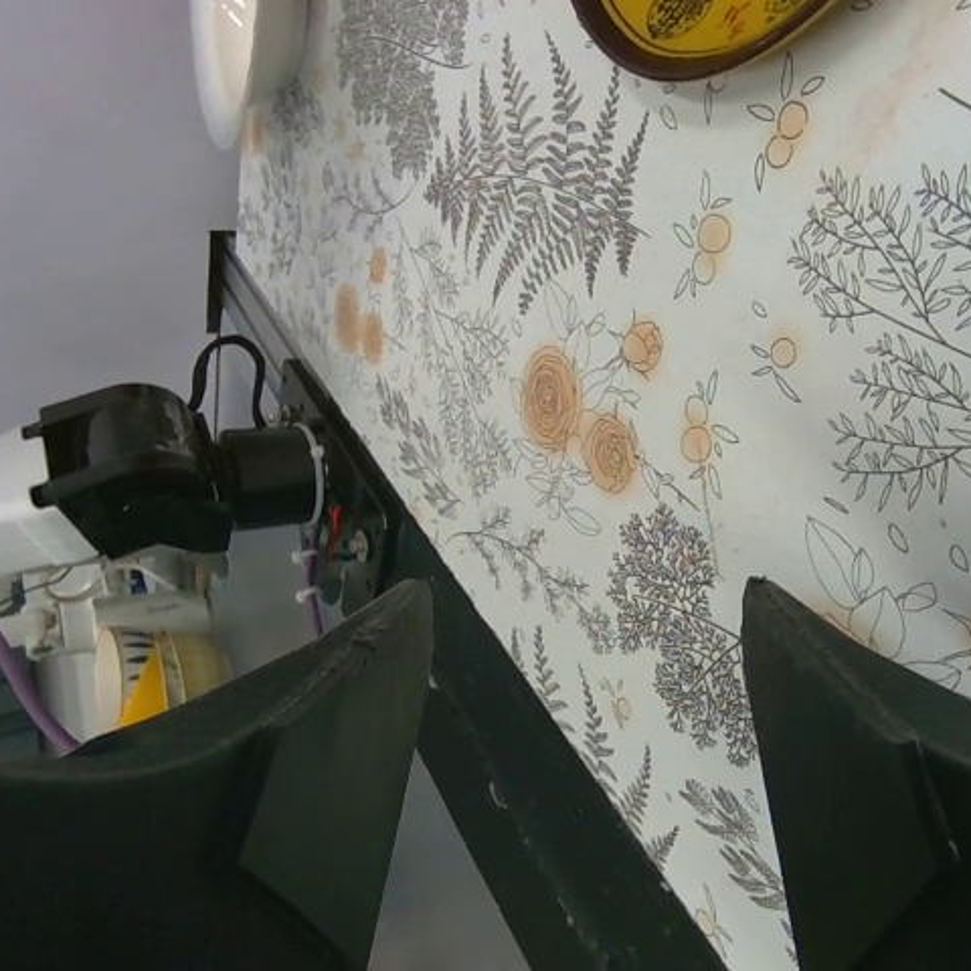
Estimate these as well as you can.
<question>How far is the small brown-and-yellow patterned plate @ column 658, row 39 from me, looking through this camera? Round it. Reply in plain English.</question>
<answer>Around 22 cm.</answer>
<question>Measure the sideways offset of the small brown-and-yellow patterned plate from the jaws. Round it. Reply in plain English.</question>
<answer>Roughly 2 cm right.</answer>
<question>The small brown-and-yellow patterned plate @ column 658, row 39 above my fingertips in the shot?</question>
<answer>Yes.</answer>
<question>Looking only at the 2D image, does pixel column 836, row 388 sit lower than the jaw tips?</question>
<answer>No.</answer>
